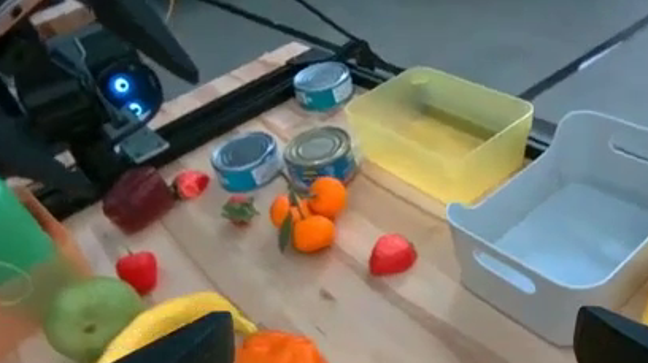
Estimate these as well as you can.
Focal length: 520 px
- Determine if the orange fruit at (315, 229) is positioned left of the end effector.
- Yes.
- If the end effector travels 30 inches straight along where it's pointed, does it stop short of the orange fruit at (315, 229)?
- No.
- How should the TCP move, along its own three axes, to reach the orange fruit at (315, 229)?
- 2.5 inches left, then 4.1 inches down, then 15.3 inches forward.
